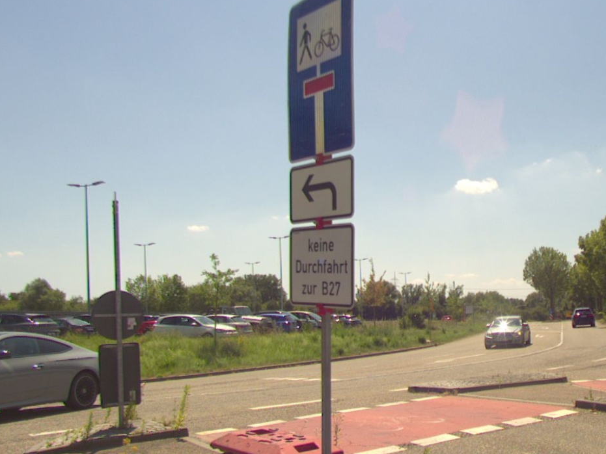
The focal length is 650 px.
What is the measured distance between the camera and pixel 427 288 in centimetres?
5253

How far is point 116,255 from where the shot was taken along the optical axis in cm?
840

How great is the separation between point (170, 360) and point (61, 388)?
11351 mm

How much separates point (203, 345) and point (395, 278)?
76.7 ft

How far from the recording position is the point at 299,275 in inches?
148

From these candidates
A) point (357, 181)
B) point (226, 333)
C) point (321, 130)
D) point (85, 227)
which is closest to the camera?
point (357, 181)

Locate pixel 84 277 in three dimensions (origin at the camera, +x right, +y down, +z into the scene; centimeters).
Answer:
(-1397, 332, 4541)

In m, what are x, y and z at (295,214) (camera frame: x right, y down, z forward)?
(-0.03, -0.06, 3.87)

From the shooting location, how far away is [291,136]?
12.9ft

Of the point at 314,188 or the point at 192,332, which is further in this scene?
the point at 192,332

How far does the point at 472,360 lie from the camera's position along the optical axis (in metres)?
21.0

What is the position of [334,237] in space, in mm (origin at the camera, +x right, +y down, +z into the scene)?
(170, 55, 3401)

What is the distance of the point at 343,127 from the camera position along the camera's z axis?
3.46 meters

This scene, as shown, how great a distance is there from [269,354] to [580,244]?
112ft

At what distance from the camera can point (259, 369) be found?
2402cm

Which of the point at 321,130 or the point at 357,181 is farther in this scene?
the point at 321,130

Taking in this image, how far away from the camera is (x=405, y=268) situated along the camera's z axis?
11.2 feet

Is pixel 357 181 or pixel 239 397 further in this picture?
pixel 239 397

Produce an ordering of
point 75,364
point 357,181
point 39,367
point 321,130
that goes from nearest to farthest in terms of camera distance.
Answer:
1. point 357,181
2. point 321,130
3. point 39,367
4. point 75,364

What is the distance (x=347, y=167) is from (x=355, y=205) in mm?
201

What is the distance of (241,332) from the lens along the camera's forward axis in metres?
26.8

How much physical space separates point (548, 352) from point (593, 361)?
570 centimetres

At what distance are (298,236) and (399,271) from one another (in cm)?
73
